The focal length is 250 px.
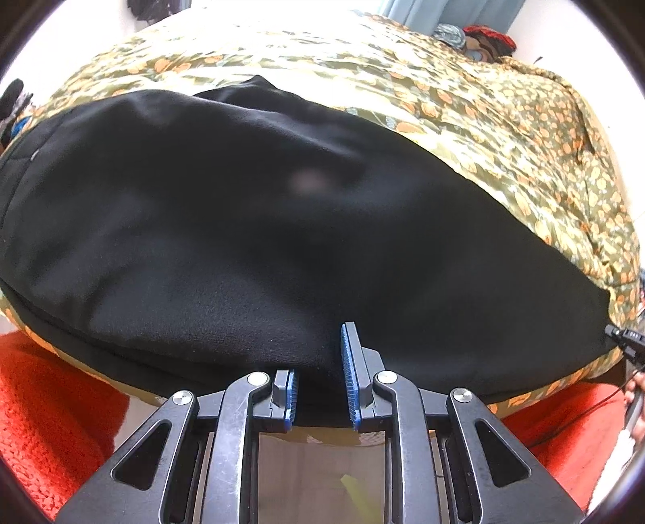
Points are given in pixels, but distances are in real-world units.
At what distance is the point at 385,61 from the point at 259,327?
1.764 feet

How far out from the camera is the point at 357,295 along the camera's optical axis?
128mm

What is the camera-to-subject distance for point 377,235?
0.141 meters

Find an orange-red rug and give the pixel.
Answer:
(53, 403)

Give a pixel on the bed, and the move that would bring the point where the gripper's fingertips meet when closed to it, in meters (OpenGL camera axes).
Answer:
(463, 90), offset (0.431, 0.560, -0.379)

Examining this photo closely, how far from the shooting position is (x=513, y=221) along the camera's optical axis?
0.663ft

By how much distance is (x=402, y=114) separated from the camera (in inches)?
10.65

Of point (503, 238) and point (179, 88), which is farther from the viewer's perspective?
point (179, 88)

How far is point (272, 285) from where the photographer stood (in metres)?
0.118

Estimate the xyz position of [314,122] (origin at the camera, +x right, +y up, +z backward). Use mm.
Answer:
(-4, 117, -177)

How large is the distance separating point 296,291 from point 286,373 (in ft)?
0.139

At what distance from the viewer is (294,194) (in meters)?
0.140

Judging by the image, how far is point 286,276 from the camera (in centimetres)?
12.3

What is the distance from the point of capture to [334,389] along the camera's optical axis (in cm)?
10.6

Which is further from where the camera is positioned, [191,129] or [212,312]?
[191,129]

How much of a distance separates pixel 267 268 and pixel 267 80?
0.182 metres

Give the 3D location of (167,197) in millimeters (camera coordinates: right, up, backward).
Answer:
(-85, 39, -117)

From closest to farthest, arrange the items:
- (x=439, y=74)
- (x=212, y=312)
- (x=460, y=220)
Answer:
(x=212, y=312), (x=460, y=220), (x=439, y=74)

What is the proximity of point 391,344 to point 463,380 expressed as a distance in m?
0.058
